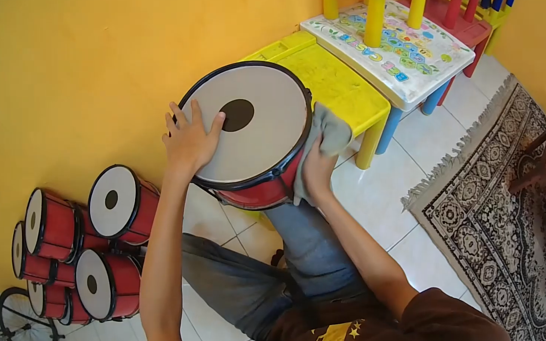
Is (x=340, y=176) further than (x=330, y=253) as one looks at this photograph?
Yes

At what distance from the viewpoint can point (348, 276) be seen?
0.41 metres

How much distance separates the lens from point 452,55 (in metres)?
0.53

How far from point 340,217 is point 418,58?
0.58m

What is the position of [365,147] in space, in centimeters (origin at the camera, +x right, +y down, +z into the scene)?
(32.6, -8.3, 76.7)

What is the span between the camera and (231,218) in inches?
36.15

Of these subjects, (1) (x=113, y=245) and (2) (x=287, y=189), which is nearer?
(2) (x=287, y=189)

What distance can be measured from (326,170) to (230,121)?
0.19 m

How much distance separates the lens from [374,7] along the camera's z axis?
1.594 ft

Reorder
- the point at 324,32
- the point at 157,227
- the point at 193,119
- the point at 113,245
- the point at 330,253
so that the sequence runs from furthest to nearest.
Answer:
the point at 113,245 → the point at 324,32 → the point at 330,253 → the point at 193,119 → the point at 157,227

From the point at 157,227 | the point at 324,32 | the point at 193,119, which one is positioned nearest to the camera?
the point at 157,227

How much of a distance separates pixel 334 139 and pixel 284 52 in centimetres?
45.1

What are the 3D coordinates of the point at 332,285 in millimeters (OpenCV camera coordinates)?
(117, 232, 406)

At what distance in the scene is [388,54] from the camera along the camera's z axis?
1.899 feet

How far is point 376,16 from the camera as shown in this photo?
509mm

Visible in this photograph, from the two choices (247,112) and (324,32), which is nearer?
(247,112)

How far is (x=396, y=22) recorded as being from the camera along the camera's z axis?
0.65 metres

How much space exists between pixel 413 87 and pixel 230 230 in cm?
83.1

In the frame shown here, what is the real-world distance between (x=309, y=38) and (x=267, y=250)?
788mm

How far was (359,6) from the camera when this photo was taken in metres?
0.72

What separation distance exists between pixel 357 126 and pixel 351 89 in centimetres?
12.5

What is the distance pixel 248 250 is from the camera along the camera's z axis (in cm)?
87.1

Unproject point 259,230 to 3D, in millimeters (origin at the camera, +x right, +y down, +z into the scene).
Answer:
(-54, 236, 886)
